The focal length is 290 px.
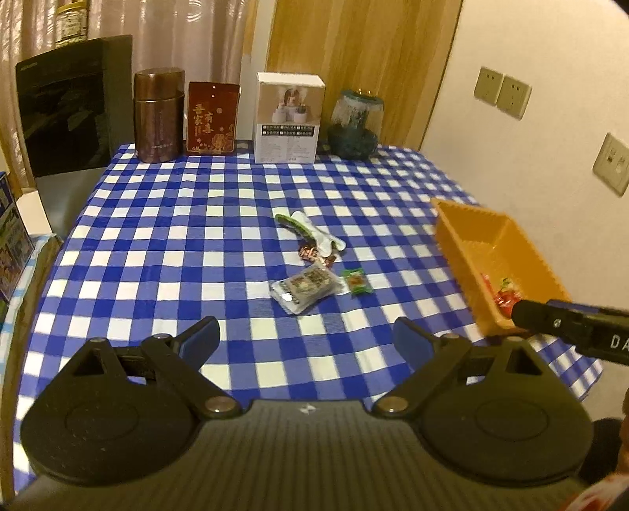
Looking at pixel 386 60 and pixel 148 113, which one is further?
pixel 386 60

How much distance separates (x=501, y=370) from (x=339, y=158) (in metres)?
0.667

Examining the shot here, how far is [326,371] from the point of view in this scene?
28.1 cm

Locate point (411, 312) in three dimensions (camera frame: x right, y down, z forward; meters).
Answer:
(0.137, 0.084, 0.356)

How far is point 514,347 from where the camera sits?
0.075 m

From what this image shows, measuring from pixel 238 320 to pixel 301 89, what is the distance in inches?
17.47

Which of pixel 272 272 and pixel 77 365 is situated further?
pixel 272 272

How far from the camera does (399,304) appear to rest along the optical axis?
0.364m

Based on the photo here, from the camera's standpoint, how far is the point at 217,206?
1.516ft

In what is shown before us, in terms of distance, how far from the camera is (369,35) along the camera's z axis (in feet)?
1.884

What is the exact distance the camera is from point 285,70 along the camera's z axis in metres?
0.598

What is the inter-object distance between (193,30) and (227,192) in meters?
1.165

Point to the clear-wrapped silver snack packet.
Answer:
[305,288]

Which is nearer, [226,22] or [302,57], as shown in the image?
[302,57]

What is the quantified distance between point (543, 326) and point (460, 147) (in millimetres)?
695

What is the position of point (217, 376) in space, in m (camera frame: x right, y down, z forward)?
(-0.085, 0.125, 0.256)

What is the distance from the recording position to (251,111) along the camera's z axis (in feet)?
2.100

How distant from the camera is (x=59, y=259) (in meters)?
0.308
